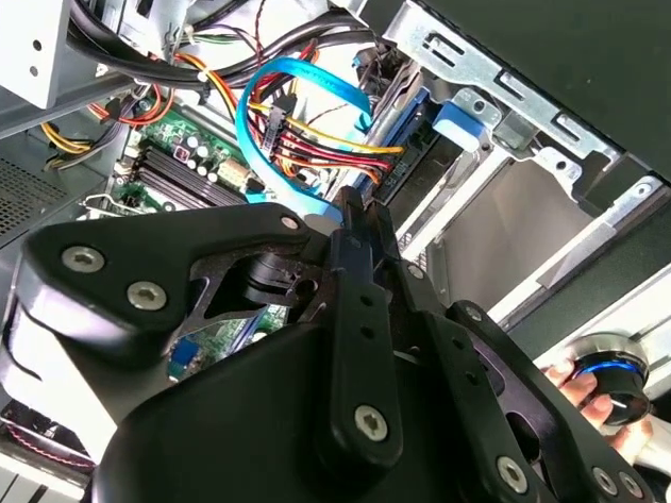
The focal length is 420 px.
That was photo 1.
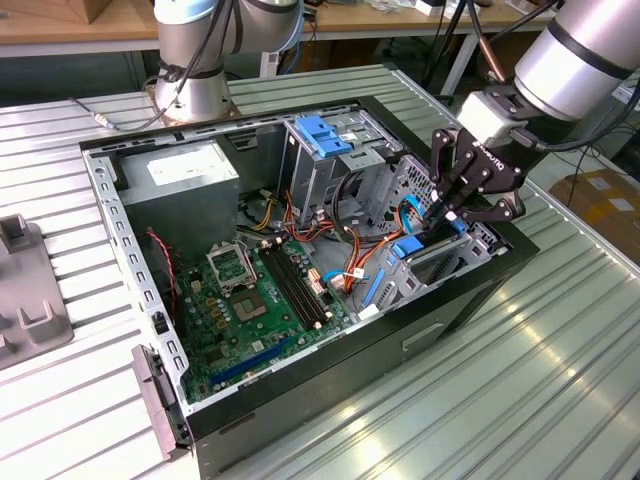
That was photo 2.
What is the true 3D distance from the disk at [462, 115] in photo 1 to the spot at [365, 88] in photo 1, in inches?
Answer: The distance is about 5.4 inches.
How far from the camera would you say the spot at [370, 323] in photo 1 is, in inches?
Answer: About 3.4 inches from the camera.
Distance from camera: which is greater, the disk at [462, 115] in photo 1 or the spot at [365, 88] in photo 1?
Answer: The spot at [365, 88] in photo 1, it's more distant.
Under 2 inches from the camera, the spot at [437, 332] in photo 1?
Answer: No
